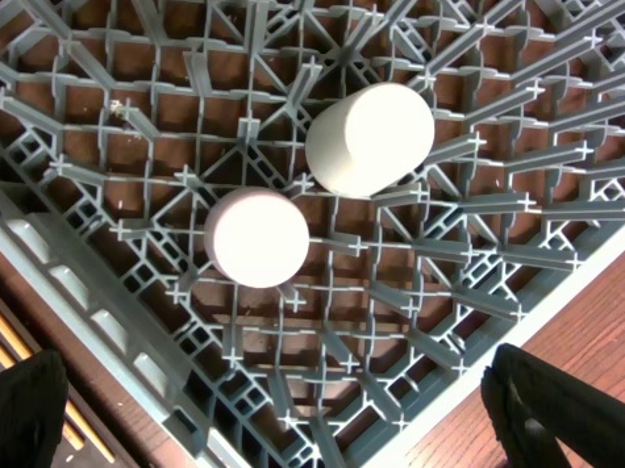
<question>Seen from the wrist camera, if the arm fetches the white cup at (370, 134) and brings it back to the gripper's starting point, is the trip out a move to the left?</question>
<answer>no</answer>
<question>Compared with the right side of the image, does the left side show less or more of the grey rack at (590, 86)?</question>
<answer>less</answer>
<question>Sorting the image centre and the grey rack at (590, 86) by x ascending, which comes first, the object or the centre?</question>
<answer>the centre</answer>
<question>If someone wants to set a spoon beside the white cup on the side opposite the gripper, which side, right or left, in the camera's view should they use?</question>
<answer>right</answer>
